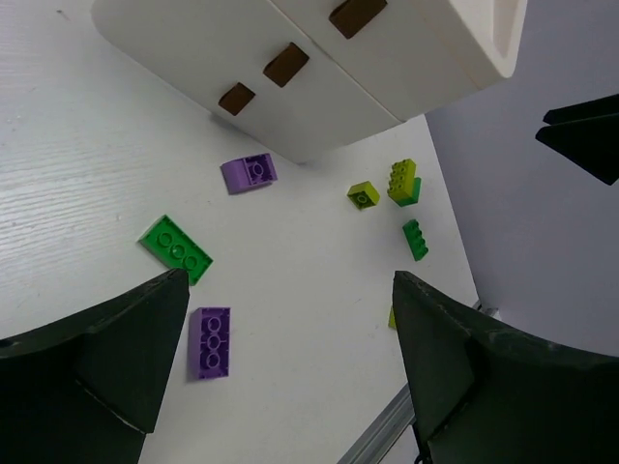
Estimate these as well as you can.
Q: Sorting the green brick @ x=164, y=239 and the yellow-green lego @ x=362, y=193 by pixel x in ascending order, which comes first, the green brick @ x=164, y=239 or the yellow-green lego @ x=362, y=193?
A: The green brick
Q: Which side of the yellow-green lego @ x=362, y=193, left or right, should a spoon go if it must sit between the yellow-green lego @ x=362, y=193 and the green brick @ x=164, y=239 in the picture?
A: Left
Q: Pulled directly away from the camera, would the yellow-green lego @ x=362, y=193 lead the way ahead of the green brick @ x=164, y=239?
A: Yes
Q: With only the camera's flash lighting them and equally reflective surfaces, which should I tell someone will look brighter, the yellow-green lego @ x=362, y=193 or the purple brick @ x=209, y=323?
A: The purple brick
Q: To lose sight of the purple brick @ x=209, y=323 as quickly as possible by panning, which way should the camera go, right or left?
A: Right
